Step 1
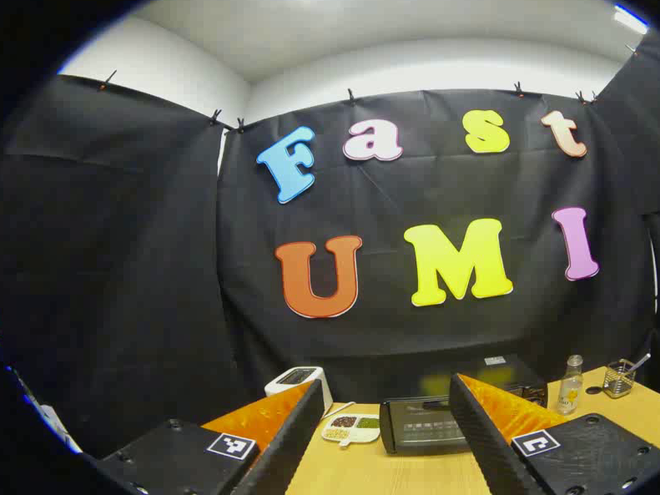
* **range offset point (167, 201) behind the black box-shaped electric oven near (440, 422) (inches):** 15
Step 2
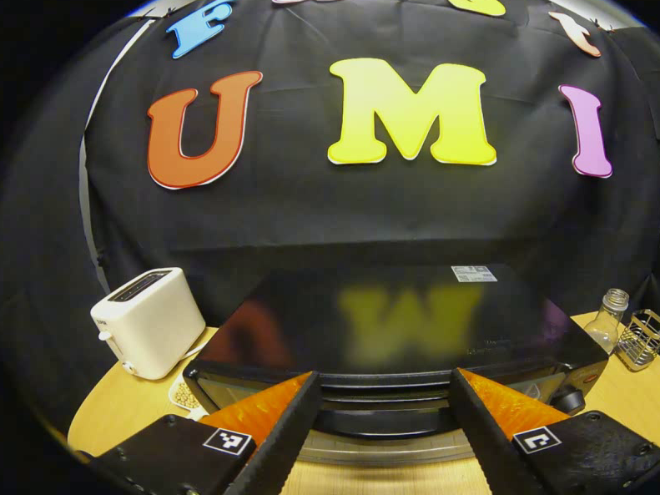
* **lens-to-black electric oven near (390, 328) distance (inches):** 7
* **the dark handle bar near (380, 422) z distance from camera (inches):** 5
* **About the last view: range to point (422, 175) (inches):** 17
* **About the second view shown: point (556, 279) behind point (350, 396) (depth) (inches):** 12
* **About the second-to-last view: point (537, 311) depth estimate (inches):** 24
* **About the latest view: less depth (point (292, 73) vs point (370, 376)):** point (370, 376)
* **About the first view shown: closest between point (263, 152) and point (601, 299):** point (601, 299)
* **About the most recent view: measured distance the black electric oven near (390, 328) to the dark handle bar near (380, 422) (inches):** 3
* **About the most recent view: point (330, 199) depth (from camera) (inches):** 18
